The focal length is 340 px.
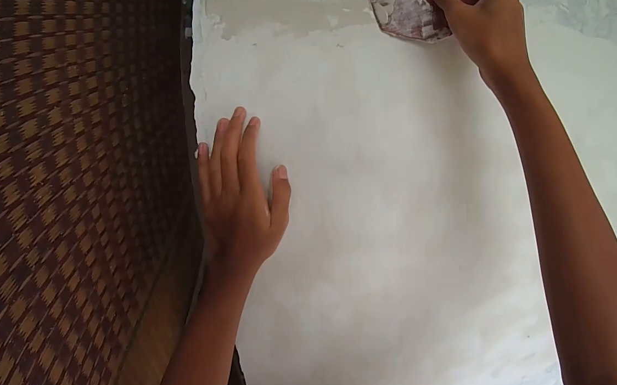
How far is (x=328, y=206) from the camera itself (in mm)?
381

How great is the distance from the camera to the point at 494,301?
42.5 centimetres

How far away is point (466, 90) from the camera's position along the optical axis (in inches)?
12.94

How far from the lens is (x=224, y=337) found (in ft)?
1.067

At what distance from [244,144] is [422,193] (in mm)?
204

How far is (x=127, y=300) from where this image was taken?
1.062ft

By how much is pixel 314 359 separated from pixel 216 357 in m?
0.203

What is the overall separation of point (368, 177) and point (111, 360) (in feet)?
1.088

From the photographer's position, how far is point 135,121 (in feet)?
1.242

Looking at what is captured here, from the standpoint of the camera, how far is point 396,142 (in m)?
0.353

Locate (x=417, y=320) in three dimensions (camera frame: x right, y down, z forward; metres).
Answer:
(0.154, 0.179, 0.435)

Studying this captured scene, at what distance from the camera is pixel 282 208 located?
1.167 feet

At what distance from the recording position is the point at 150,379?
0.332 m

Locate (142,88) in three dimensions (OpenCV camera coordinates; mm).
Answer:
(-215, -143, 387)

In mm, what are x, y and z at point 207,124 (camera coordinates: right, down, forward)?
(-107, -74, 345)

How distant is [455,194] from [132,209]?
38.4 centimetres
